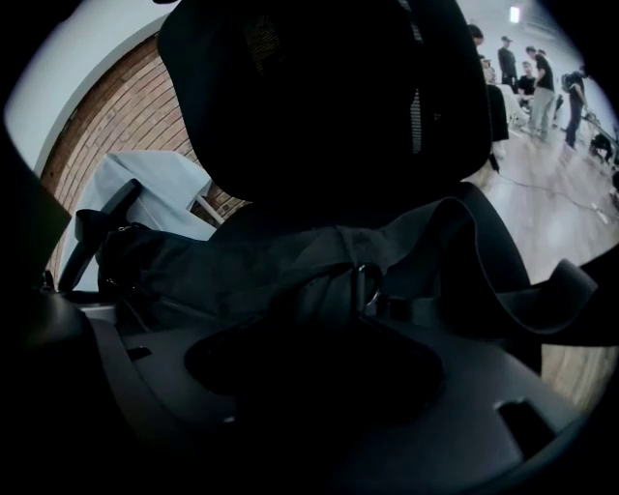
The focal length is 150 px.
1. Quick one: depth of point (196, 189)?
The depth is 58.7cm.
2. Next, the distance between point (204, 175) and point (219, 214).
I'd say 24.6cm.
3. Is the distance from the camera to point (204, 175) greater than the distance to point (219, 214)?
no
